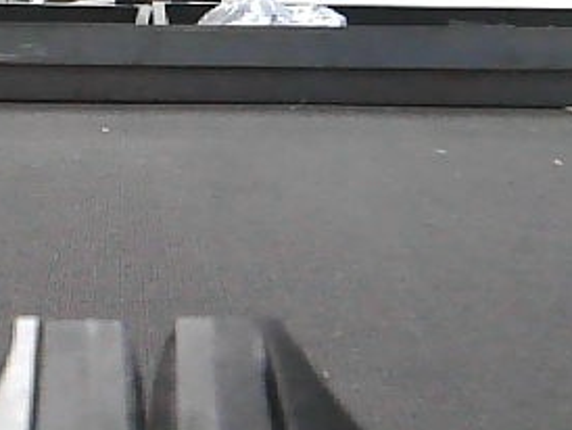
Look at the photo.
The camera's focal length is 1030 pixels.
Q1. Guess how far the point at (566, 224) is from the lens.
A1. Approx. 75.7 cm

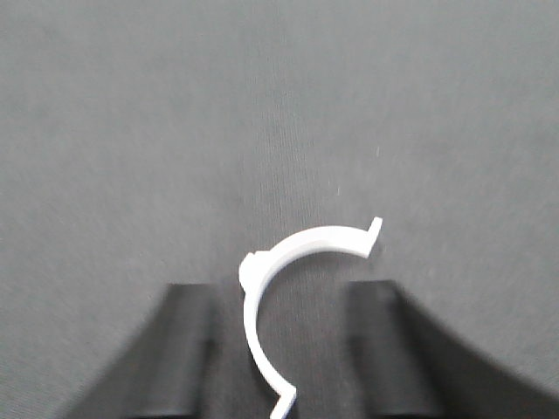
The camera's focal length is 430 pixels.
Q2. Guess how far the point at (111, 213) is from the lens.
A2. Approx. 32.1 cm

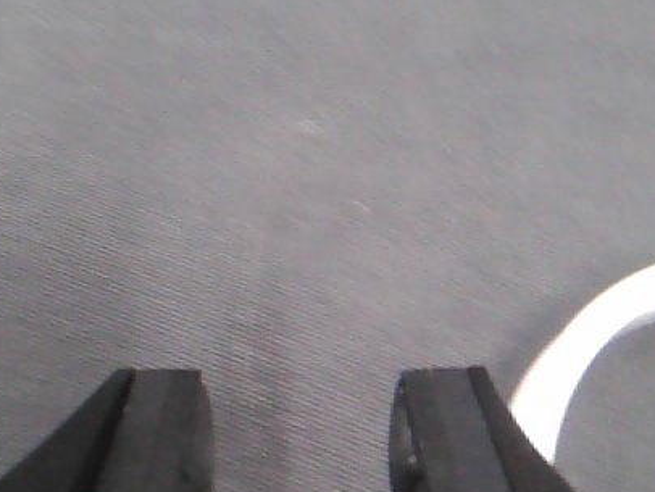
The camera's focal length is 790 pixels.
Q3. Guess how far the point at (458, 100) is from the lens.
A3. Approx. 28.1 cm

